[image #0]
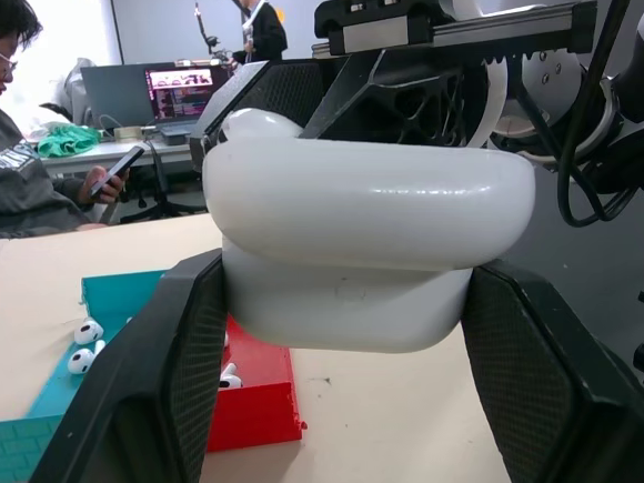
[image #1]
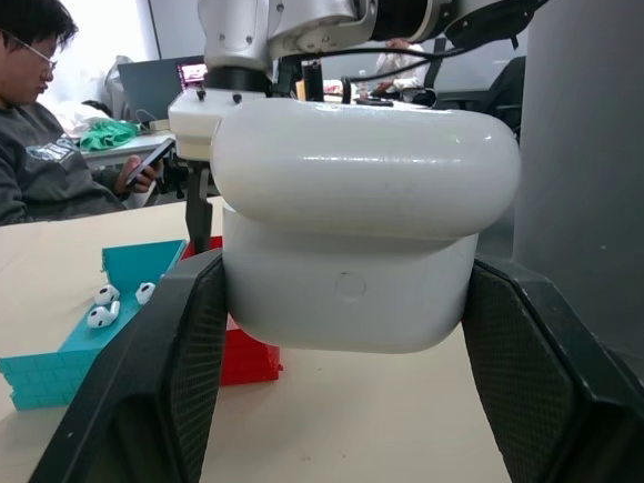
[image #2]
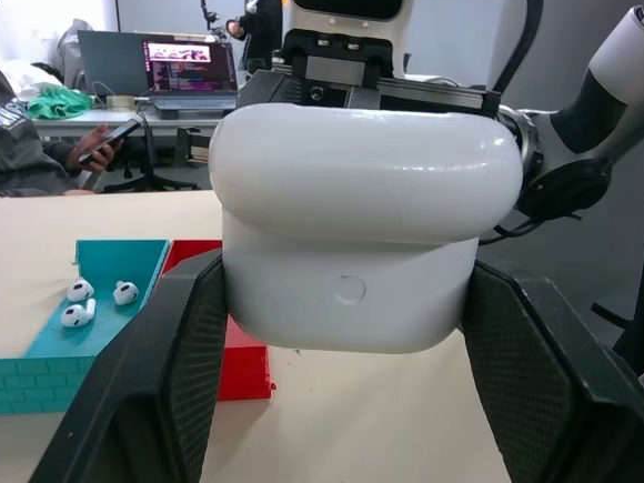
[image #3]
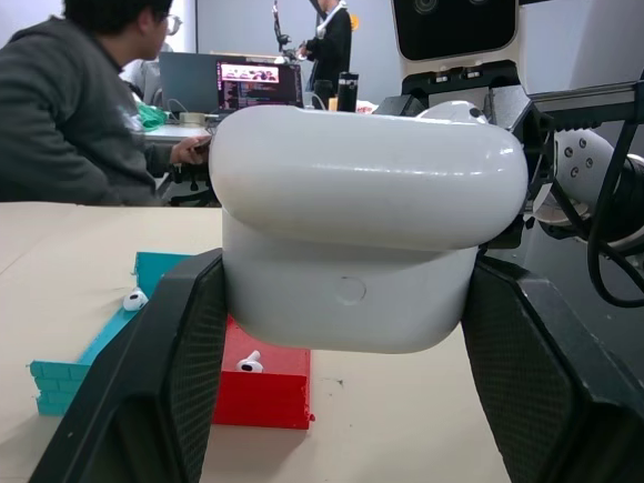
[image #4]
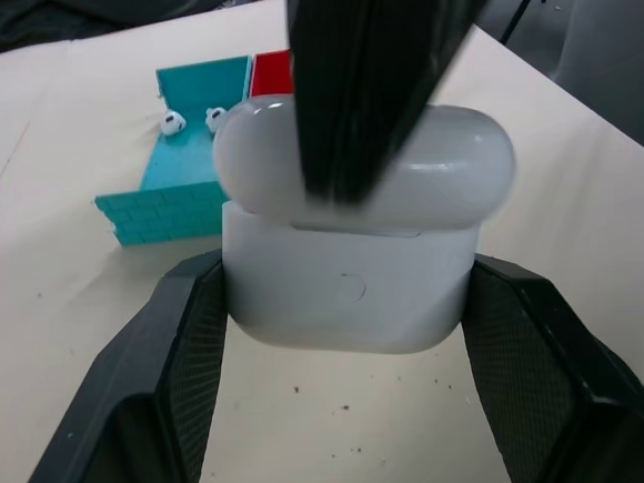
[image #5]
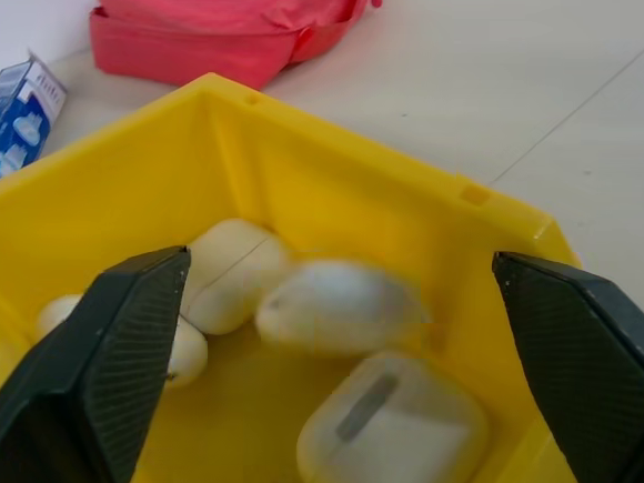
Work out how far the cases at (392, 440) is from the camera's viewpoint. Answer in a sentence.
In camera coordinates, the cases at (392, 440) have a depth of 12.7 cm.
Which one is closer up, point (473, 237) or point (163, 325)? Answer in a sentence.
Checking point (473, 237) against point (163, 325), the one with less depth is point (163, 325).
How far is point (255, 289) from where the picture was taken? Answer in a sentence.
The camera is separated from point (255, 289) by 18.1 cm.
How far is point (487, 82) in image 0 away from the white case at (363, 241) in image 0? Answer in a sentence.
The vector from point (487, 82) in image 0 to the white case at (363, 241) in image 0 has a length of 9.9 cm.
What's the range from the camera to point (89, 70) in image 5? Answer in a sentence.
Relative to the camera, point (89, 70) in image 5 sits at a depth of 44.7 cm.
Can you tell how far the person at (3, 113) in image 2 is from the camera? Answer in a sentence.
The camera sees the person at (3, 113) in image 2 at a depth of 85.3 cm.
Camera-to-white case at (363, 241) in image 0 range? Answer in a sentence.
The white case at (363, 241) in image 0 appears at a camera distance of 7.0 cm.
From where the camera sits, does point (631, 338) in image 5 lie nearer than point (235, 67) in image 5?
Yes.
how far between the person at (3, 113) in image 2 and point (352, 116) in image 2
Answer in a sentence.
From the person at (3, 113) in image 2 to point (352, 116) in image 2 it is 103.4 cm.
